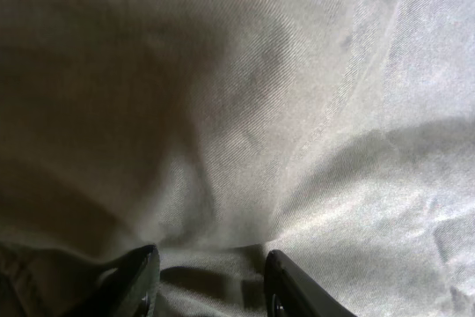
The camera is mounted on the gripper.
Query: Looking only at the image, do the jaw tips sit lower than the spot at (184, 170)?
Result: Yes.
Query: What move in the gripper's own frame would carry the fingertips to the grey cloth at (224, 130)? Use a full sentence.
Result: Relative to the gripper's fingertips, the grey cloth is positioned 0.2 inches right, 1.6 inches up and 0.5 inches forward.
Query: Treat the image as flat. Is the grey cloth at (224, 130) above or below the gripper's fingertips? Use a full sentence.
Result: The grey cloth at (224, 130) appears above the gripper's fingertips in the image.
